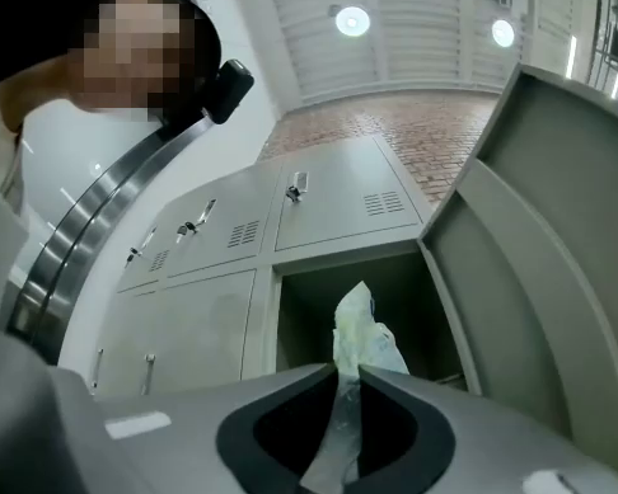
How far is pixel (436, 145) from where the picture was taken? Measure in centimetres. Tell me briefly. The distance between the lens and pixel (436, 145) is 118.8 centimetres.
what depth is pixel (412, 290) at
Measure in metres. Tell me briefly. Along the camera's viewing axis, pixel (412, 290) is 0.331 metres out.
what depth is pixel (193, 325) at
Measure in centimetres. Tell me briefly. The distance between the lens and pixel (193, 325) is 29.3 centimetres.
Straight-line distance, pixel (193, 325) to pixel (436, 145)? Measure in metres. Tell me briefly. Between pixel (193, 325) and pixel (436, 145), the distance is 1.714 metres.
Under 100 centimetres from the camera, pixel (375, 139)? Yes.
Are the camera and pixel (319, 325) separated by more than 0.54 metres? No.
